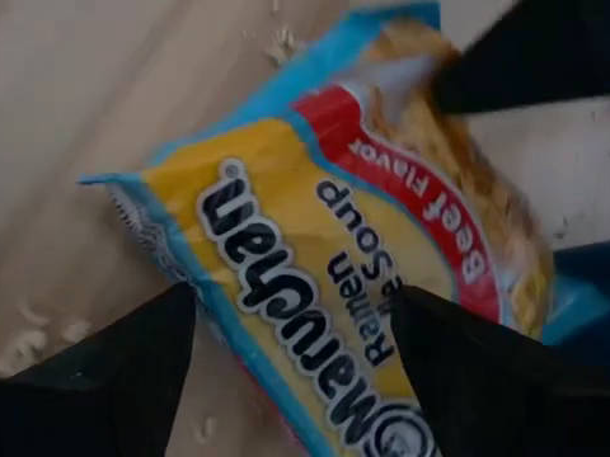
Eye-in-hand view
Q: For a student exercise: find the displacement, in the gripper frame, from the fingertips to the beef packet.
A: The move is 1.4 cm to the right, 1.9 cm up and 0.4 cm back.
